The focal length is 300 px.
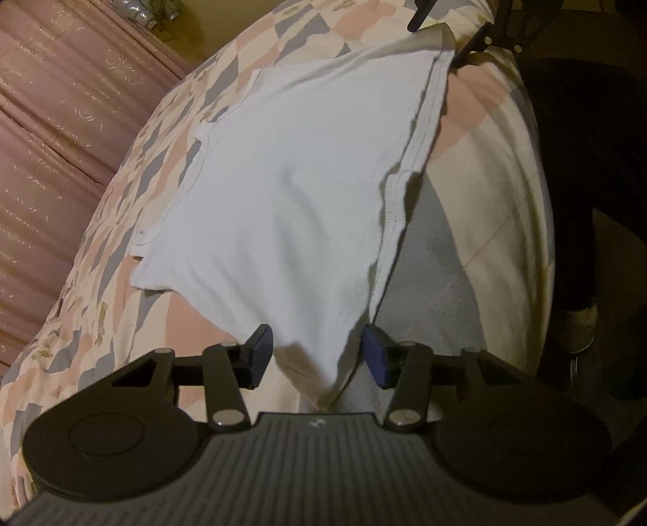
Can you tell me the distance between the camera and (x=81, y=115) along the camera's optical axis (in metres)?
1.344

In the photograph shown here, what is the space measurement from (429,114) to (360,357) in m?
0.180

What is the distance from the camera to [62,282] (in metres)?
1.371

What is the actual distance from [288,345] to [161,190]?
490 mm

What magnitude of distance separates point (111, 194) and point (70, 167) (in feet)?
2.773

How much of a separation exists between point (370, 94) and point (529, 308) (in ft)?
0.732

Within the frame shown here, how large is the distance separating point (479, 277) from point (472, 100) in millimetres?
149

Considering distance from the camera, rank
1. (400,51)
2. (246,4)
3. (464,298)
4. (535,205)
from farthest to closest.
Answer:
(246,4) → (400,51) → (535,205) → (464,298)

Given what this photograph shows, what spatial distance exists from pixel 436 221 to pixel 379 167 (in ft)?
0.204

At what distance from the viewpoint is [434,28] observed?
0.223 m

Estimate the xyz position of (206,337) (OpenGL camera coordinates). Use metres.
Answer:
(-0.082, -0.060, -0.207)

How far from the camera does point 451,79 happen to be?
0.206 metres

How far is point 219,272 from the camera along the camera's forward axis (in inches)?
8.90

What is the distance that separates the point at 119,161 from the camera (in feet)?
5.325

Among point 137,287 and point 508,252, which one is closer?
point 508,252

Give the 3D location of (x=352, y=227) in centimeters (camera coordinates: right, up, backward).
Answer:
(2.3, 1.9, -19.0)

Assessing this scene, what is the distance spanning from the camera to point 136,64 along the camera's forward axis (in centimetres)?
158.9

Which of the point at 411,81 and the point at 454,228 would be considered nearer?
the point at 454,228

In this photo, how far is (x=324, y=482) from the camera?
42 millimetres

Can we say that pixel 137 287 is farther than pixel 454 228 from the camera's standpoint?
Yes

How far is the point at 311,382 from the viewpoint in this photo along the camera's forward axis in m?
0.155

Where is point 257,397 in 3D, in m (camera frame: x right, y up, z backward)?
(-0.037, -0.088, -0.171)

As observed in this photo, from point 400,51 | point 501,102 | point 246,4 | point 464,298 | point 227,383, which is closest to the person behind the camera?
point 227,383
